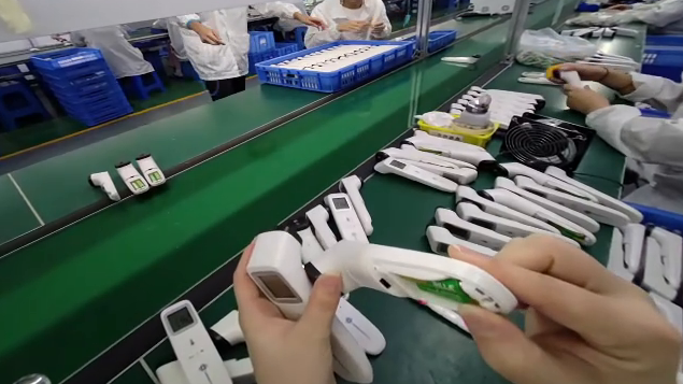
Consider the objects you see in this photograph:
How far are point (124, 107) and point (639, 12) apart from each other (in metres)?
3.63

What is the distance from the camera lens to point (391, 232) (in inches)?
23.05

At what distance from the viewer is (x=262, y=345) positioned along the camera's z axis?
0.837ft

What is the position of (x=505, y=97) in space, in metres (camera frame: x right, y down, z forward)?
(0.467, -0.357, 1.000)

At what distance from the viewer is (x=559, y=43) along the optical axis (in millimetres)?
1201

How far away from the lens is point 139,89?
9.353 feet

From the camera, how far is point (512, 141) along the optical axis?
0.72 m

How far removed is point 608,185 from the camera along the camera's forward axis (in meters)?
0.73

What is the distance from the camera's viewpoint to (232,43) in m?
1.54

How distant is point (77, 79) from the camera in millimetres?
2269

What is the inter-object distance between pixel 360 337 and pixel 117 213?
0.51 meters

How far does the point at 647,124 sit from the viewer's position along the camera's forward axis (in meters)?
0.73

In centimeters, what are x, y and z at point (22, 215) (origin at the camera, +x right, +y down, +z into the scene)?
(-65.3, 7.6, 63.5)

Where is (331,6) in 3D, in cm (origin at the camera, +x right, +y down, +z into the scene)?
(-2.3, -116.9, 140.4)
